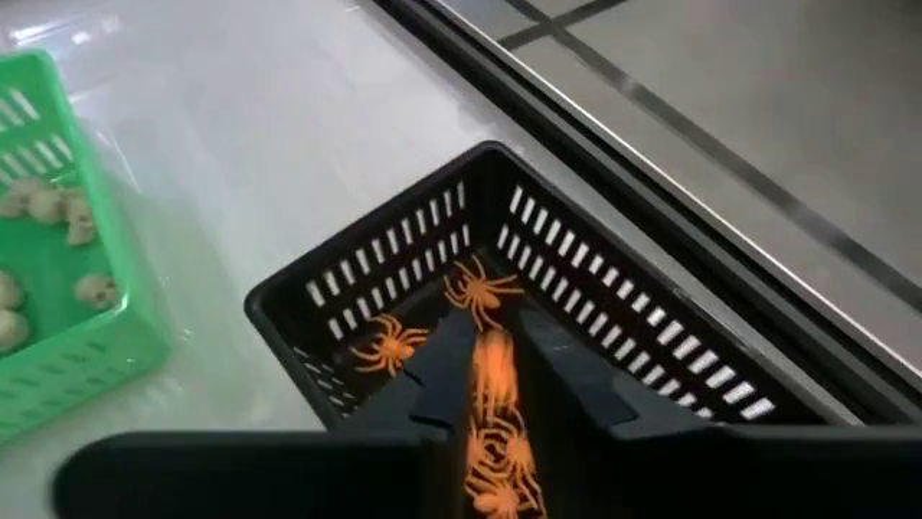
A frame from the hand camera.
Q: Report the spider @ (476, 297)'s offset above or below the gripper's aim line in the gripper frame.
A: Down 3.3 cm.
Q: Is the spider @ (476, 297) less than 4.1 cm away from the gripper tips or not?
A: No.
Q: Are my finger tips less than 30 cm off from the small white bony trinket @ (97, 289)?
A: Yes.
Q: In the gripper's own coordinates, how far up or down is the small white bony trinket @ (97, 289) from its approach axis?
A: Down 2.4 cm.
